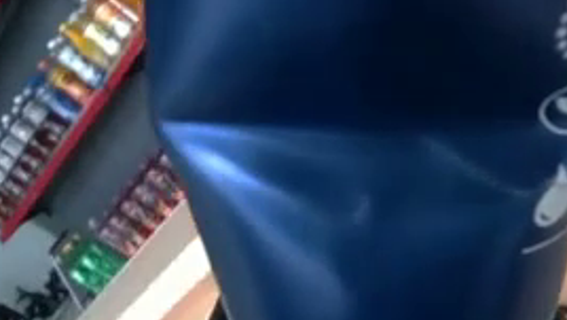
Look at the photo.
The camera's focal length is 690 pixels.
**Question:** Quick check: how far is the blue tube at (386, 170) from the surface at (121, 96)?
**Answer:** roughly 1.99 meters

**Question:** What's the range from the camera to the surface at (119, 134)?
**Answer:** About 2.03 meters from the camera.

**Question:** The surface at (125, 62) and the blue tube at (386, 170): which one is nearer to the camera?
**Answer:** The nearer one is the blue tube at (386, 170).

